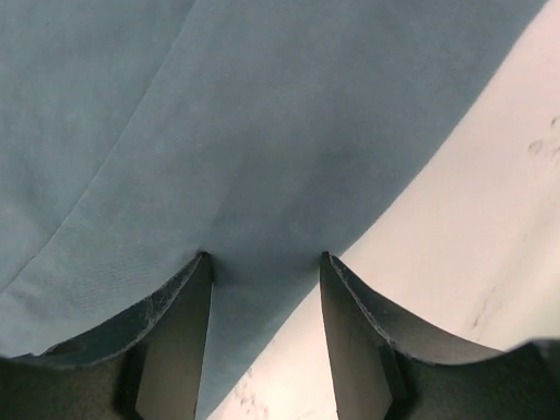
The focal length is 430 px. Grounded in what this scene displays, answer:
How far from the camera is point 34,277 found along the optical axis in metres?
0.148

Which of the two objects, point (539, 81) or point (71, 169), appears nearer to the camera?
point (71, 169)

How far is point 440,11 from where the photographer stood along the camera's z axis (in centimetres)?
14.4

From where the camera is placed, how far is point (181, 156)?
5.71 inches

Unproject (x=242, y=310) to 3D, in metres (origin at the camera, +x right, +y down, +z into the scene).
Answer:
(-0.015, 0.040, 0.171)

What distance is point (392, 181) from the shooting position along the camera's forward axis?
0.162 metres

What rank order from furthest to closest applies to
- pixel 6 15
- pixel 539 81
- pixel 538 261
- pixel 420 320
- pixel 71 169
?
pixel 538 261 → pixel 539 81 → pixel 71 169 → pixel 6 15 → pixel 420 320

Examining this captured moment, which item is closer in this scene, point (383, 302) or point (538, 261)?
point (383, 302)

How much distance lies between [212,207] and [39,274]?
0.065m

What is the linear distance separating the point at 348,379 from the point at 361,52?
103 millimetres

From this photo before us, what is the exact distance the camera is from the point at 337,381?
11.6cm

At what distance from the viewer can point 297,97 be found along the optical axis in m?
0.145

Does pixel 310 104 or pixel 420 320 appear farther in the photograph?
pixel 310 104

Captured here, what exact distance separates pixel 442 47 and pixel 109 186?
4.91 inches

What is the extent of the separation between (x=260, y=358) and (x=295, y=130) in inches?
3.70

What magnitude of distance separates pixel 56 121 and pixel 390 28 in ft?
0.370

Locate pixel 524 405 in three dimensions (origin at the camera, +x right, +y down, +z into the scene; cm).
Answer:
(2.1, 1.7, 3.7)

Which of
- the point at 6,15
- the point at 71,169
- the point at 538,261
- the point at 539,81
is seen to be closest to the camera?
the point at 6,15

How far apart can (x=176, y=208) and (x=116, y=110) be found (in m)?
0.039

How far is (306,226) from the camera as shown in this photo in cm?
16.3

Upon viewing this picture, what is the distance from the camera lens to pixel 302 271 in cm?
17.0

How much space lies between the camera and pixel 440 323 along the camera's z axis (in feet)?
0.633

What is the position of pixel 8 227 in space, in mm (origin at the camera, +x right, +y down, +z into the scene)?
(-92, 6, 142)
